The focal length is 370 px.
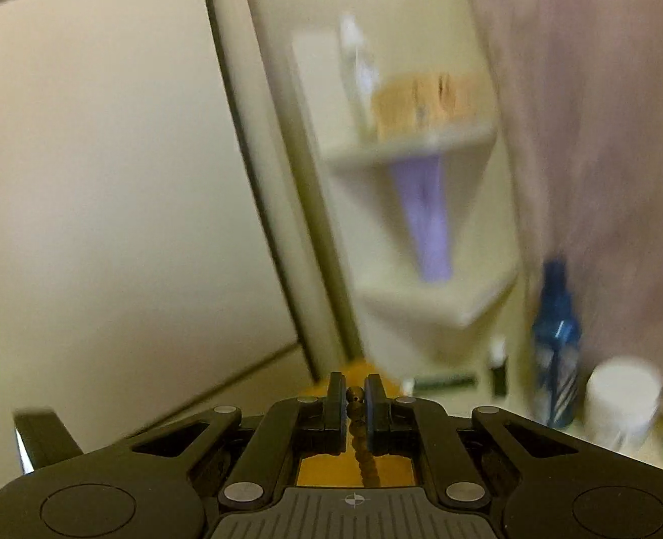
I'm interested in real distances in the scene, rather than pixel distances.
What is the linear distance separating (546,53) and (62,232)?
1.729ft

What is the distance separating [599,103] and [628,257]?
11.3 centimetres

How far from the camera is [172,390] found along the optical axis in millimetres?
472

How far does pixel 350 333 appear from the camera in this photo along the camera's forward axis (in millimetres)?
558

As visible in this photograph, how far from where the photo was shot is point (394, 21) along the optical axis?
1.021ft

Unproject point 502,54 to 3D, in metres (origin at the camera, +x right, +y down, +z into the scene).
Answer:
(0.128, -0.167, 0.235)

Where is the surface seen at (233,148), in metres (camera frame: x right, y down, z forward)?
(-0.141, -0.172, 0.509)

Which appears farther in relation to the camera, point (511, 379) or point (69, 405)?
point (69, 405)

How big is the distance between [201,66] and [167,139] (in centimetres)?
12.2

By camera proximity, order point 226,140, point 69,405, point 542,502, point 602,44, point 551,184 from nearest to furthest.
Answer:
point 542,502, point 602,44, point 551,184, point 69,405, point 226,140

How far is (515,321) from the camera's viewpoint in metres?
0.34

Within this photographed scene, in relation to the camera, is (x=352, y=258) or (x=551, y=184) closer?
(x=551, y=184)

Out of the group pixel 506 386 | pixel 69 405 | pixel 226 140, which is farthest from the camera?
pixel 226 140

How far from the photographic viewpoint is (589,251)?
0.24m

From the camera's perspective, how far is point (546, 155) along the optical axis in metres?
0.24

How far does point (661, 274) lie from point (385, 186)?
265 mm

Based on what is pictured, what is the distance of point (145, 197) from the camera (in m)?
0.44

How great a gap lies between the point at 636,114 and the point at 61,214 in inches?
22.64

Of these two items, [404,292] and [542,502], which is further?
[404,292]

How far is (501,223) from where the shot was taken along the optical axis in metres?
0.31

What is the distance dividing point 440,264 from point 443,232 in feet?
0.09

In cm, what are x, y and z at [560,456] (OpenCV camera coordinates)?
(4.4, 3.6, 5.7)

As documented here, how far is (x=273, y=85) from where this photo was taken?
466 mm
